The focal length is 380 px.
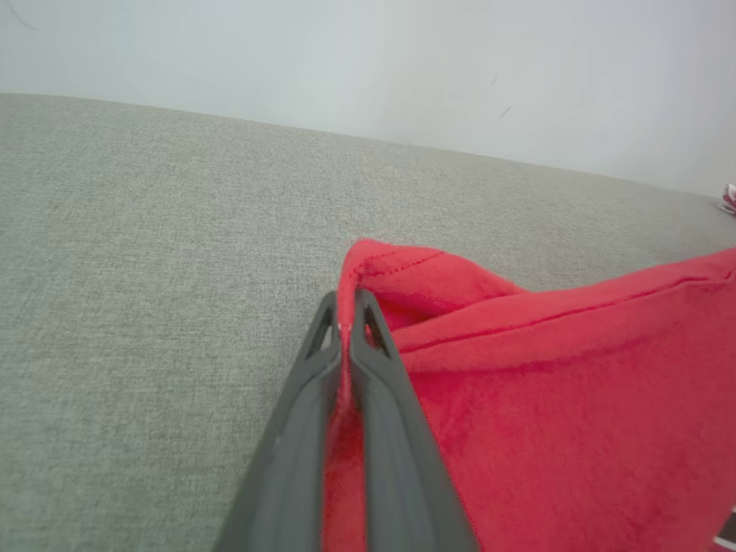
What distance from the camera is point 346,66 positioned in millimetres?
432

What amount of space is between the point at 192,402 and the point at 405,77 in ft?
1.46

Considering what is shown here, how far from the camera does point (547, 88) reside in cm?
49.7

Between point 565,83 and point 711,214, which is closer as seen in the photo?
point 711,214

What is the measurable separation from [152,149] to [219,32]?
0.790 ft

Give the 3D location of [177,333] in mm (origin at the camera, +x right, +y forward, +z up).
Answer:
(-71, 134, -22)

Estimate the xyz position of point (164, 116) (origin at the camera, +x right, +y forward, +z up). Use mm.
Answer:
(-147, 264, 116)

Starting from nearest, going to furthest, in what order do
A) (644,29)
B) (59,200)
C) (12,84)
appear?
(59,200)
(12,84)
(644,29)

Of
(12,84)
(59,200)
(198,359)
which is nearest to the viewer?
(198,359)

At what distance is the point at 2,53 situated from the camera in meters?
0.35

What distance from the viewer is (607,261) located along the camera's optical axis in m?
0.25

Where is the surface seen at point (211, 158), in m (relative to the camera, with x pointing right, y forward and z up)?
(-0.096, 0.228, 0.073)

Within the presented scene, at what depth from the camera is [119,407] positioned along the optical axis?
0.11 meters

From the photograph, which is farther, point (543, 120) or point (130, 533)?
point (543, 120)

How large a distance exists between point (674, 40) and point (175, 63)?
60.3cm

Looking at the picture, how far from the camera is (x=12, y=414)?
0.335ft

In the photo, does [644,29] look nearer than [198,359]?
No

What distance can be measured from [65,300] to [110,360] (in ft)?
0.11

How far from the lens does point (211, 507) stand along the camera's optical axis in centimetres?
10.1

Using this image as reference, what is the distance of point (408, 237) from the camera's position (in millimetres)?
211

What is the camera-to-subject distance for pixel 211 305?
0.15 meters

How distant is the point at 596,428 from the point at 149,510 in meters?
0.15

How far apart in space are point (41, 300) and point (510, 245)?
9.24 inches
